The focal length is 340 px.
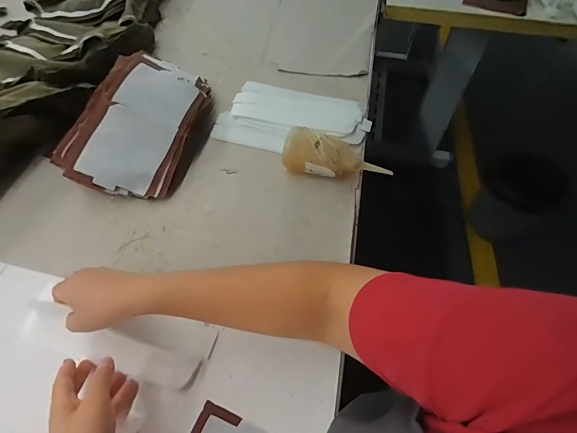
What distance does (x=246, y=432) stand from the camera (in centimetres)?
34.8

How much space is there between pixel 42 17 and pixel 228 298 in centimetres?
87.5

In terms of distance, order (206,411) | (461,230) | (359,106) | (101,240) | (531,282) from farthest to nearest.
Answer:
(531,282)
(461,230)
(359,106)
(101,240)
(206,411)

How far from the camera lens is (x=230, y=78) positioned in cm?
71.4

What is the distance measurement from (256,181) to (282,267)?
0.786 ft

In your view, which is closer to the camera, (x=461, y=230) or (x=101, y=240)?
(x=101, y=240)

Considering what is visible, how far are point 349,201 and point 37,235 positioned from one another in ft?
1.50

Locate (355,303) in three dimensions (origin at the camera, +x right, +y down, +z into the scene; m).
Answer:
(0.054, 0.070, 0.277)

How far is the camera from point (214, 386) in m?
0.37

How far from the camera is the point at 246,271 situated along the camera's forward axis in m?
0.34

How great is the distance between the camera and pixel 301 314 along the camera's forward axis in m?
0.32

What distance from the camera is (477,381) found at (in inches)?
7.08

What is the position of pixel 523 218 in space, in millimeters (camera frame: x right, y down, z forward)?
(948, 9, 1398)

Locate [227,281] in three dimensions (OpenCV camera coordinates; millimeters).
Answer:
(-59, 62, 330)

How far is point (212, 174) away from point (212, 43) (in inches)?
15.44

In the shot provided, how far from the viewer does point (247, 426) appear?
0.35 m

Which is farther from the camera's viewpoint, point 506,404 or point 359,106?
point 359,106

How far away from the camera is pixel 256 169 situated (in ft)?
1.84

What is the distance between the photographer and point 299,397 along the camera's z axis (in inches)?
14.42

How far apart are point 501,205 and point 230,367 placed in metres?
1.36

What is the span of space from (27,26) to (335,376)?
95.1 centimetres

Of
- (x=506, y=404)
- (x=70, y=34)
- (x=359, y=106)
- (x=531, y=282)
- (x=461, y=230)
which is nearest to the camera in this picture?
(x=506, y=404)

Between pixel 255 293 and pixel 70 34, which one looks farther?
pixel 70 34
